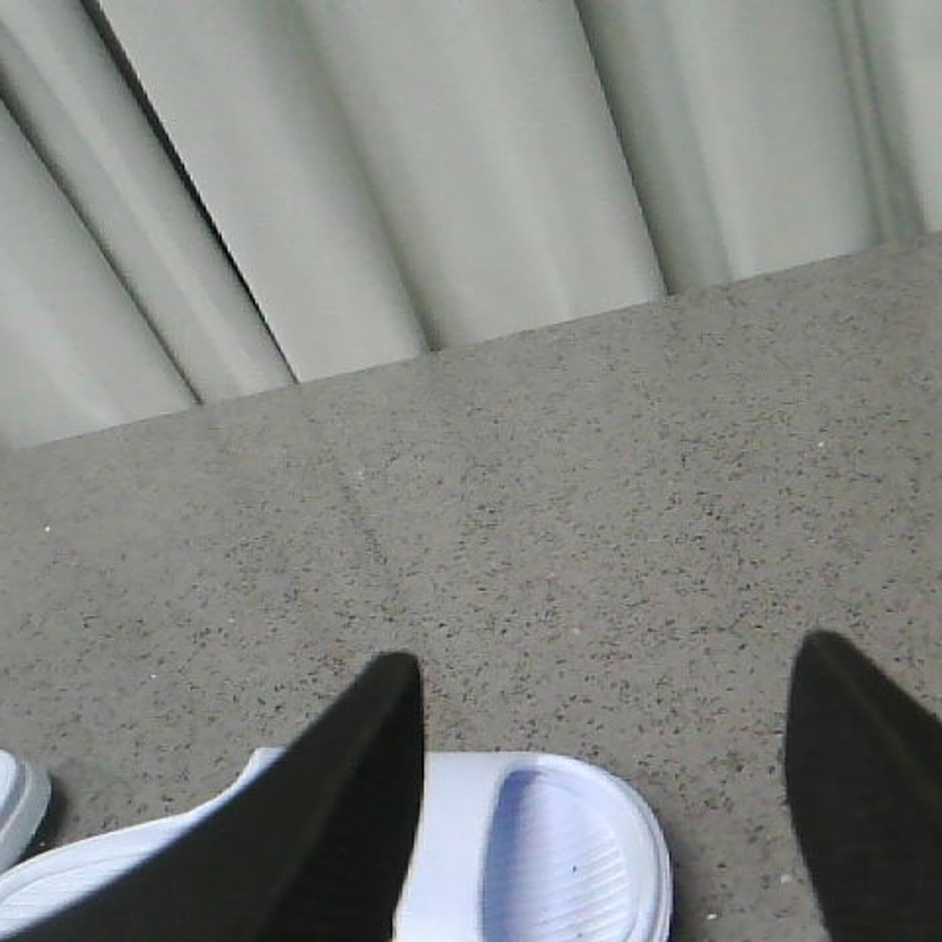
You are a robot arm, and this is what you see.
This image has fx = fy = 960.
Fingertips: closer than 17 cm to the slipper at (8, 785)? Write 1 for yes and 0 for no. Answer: 0
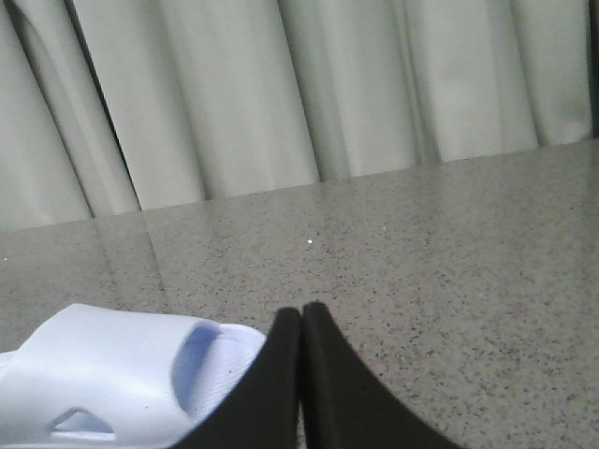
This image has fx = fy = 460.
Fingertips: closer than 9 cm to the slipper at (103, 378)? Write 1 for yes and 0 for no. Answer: 0
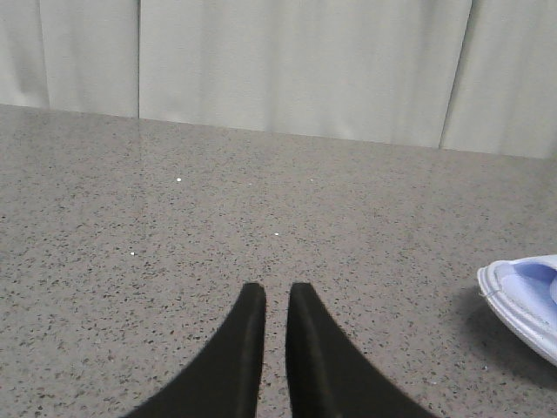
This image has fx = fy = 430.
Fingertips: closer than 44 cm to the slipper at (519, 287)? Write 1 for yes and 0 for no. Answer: 1
